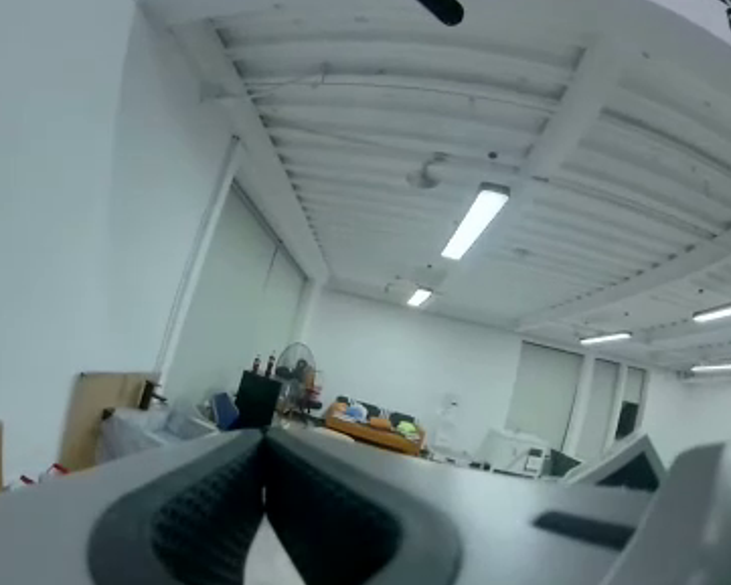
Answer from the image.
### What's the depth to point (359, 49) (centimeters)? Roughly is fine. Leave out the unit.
137

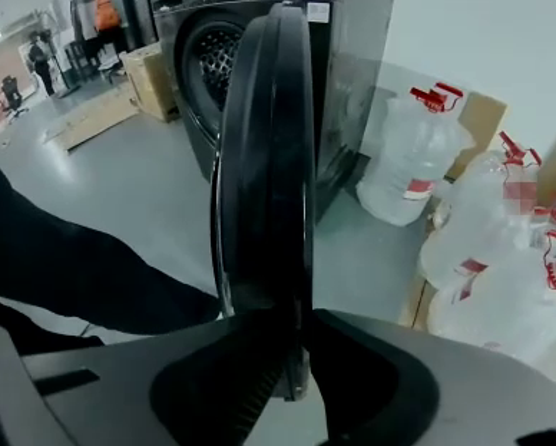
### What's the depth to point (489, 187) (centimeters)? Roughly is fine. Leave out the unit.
49

